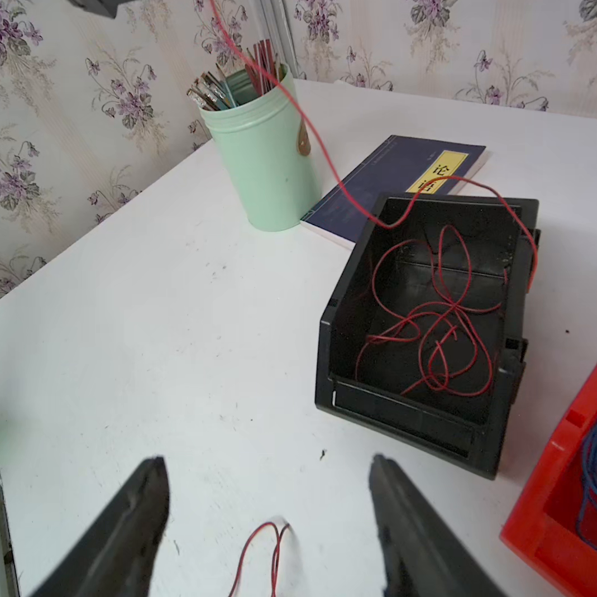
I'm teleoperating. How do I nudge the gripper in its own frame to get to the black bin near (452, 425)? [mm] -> The gripper should go 119 millimetres right, 102 millimetres down and 107 millimetres forward.
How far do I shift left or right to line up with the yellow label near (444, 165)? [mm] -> 210 millimetres right, more or less.
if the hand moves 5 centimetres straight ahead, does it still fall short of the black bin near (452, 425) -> Yes.
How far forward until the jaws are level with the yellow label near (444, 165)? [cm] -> 37.9 centimetres in the pointing direction.
